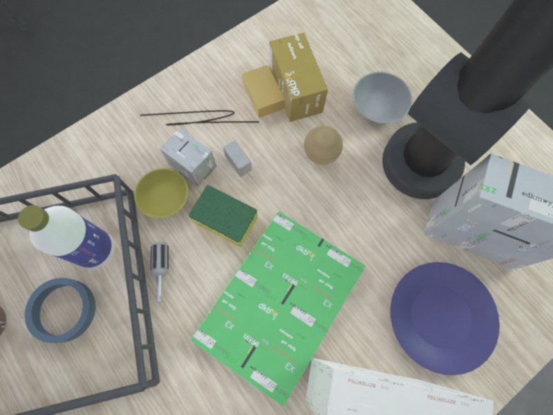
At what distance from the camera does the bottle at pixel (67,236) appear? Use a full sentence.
Measured from the camera, the bottle at pixel (67,236) is 525 mm away.
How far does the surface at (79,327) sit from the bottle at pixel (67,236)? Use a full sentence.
The segment joining the bottle at pixel (67,236) and the surface at (79,327) has a length of 163 mm.
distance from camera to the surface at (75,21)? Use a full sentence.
The estimated depth of the surface at (75,21) from the camera is 1890 mm.
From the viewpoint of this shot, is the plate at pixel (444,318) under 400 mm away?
Nope
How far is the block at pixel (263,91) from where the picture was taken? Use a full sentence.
Along the camera's viewing axis, the block at pixel (263,91) is 725 mm out.
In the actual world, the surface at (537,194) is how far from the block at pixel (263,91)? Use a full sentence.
The surface at (537,194) and the block at pixel (263,91) sit about 455 mm from each other.
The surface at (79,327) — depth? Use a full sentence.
The surface at (79,327) is at a depth of 602 mm.
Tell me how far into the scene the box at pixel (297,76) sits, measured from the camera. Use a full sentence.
The distance from the camera to the box at pixel (297,76) comes out to 684 mm.
